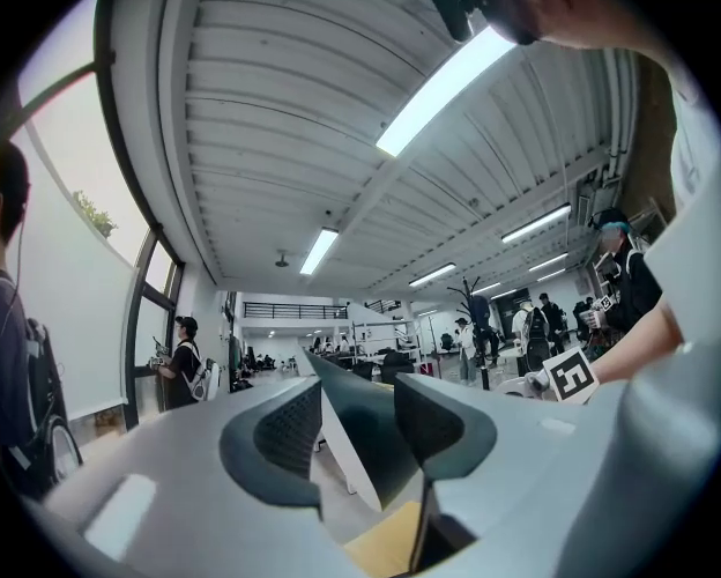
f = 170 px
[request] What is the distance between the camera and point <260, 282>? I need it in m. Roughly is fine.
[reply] Depth: 3.48 m.
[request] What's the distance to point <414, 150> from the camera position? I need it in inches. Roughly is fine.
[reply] I'd estimate 48 in.
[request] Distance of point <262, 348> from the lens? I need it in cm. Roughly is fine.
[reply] It's roughly 471 cm from the lens.
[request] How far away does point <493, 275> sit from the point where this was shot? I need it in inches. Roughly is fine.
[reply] About 171 in from the camera.
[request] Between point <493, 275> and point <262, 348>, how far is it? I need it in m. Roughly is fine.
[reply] Somewhere around 7.16 m.
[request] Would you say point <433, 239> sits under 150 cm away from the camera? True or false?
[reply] false
